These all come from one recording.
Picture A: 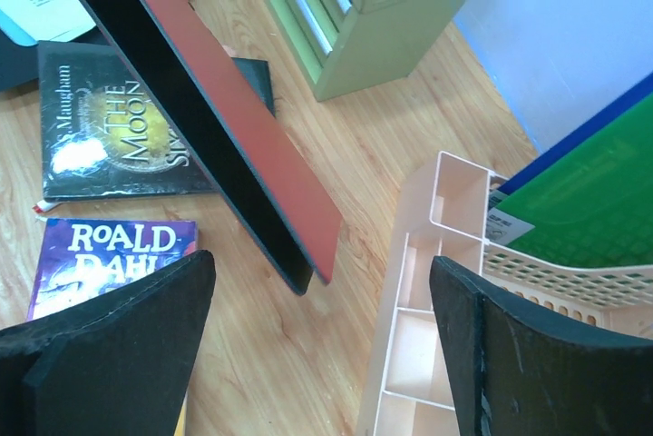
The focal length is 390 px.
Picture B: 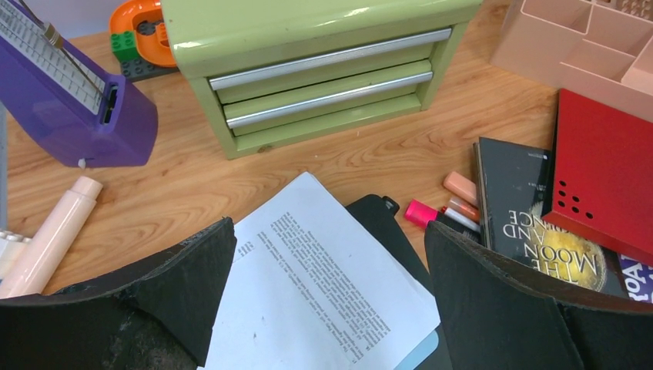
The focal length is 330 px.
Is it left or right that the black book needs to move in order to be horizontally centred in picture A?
right
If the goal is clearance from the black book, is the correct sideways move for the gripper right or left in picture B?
left
